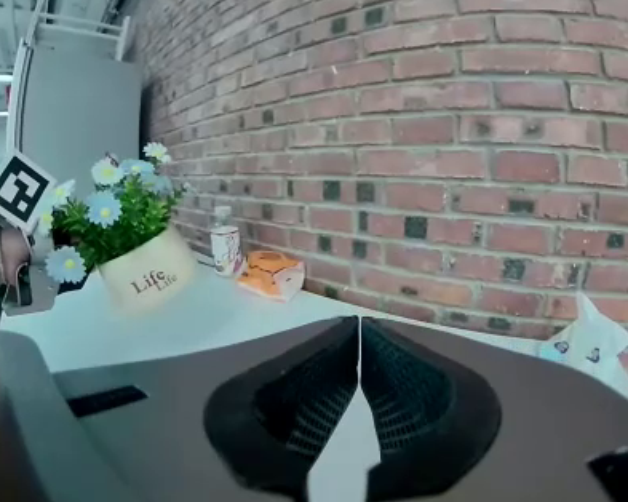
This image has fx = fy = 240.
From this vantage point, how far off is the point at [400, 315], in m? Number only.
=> 0.470
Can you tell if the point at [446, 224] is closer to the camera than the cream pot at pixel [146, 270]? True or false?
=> False
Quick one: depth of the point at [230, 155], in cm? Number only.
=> 63.9
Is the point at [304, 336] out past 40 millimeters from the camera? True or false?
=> True
